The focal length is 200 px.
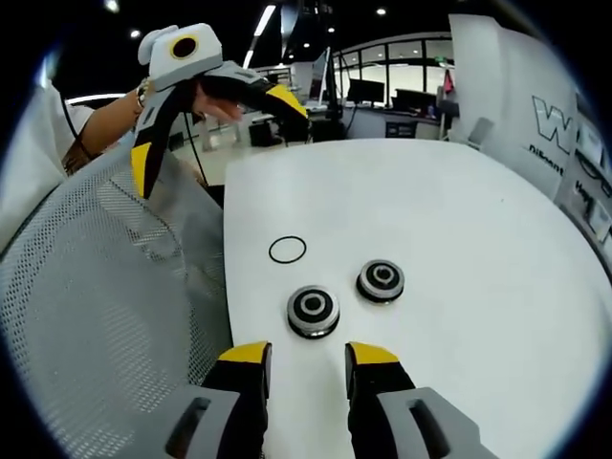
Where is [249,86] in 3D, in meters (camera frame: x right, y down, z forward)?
(-0.056, -0.148, 0.143)

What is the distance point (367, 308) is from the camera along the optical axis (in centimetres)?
16.8

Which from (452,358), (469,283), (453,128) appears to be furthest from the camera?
(453,128)

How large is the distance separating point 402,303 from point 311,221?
0.505 feet

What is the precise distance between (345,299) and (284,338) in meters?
0.064

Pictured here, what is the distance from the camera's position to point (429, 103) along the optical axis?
5.235 feet

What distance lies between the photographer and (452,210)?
267 millimetres

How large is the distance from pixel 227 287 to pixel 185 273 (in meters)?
0.050

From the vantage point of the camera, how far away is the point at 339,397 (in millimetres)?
115

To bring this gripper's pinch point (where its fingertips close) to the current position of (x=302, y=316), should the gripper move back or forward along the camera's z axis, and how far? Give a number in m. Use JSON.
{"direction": "forward", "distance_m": 0.024}

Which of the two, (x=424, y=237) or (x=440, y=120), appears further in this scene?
(x=440, y=120)

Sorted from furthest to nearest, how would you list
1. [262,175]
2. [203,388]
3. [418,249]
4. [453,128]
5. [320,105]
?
[453,128], [320,105], [262,175], [418,249], [203,388]

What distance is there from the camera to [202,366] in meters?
0.133

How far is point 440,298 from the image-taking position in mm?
163

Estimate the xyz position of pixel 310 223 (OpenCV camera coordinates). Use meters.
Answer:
(0.002, -0.026, 0.263)

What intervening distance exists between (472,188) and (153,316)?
559mm

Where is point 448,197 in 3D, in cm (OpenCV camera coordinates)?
(25.4, -8.3, 29.7)

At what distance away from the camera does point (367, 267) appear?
0.594ft

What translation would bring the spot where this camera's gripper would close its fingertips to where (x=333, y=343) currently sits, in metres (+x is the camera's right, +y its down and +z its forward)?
(0.016, 0.019, 0.022)

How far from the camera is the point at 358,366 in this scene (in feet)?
0.250

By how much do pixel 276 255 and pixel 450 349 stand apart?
20.2 centimetres

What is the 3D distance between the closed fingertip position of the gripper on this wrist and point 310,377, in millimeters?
39

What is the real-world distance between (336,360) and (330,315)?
3.7 cm

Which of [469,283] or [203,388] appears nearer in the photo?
[203,388]

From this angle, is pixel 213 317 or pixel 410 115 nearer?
pixel 213 317

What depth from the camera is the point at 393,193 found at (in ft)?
1.012

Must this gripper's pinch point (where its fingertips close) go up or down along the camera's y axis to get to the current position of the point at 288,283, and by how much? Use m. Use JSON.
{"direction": "up", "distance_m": 0.022}
